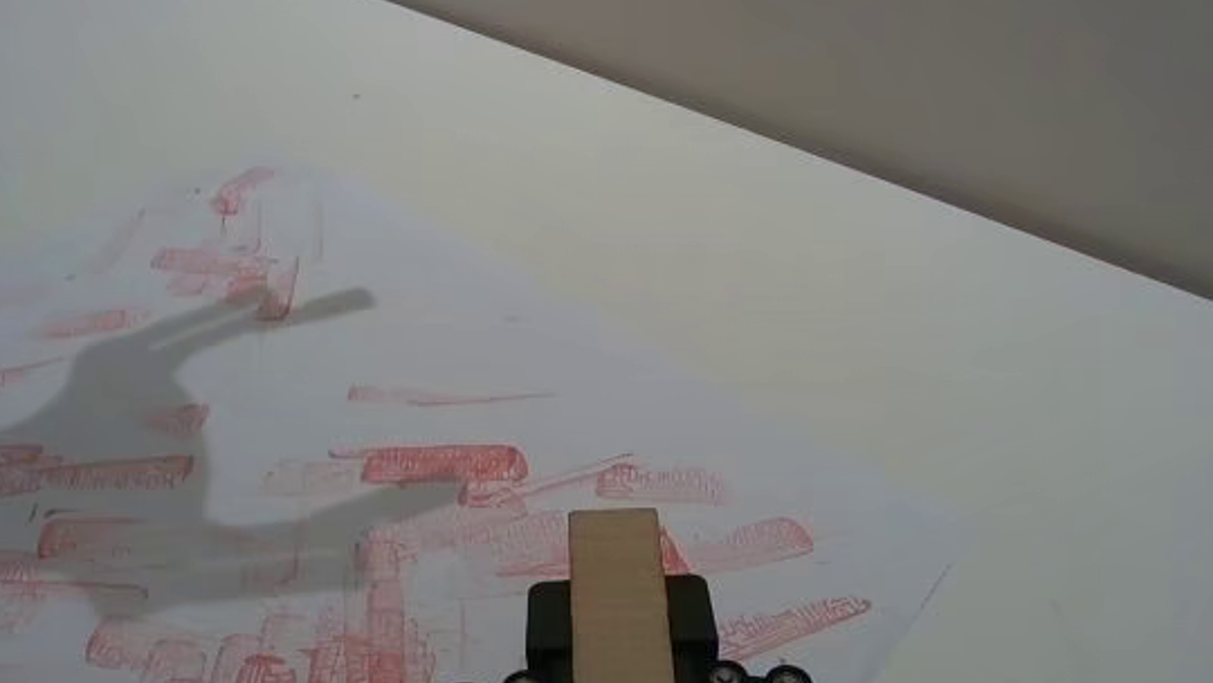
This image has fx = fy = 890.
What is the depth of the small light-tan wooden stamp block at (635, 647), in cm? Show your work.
True size ~ 1.7 cm
Endpoints: (572, 651), (673, 646)
Size in the image = sqrt((673 - 572)**2 + (651 - 646)**2) = 101 px
Depth = focal length * true size / size in the image = 890 * 1.7 / 101 = 15.0 cm
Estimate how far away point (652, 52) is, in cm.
40.5
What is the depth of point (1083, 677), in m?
0.194
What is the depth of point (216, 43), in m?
0.430
